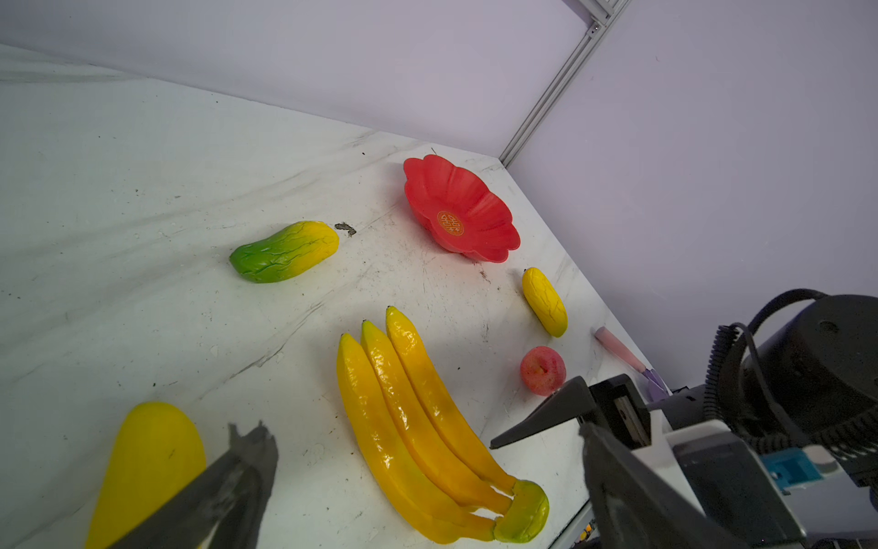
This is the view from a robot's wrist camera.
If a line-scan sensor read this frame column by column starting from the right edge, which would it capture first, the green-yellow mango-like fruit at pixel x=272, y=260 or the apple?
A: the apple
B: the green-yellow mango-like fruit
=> A
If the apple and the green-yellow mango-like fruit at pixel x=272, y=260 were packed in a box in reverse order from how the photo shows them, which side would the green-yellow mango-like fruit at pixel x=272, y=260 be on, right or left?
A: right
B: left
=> A
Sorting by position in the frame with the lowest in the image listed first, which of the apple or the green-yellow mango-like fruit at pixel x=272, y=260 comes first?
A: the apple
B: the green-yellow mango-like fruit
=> A
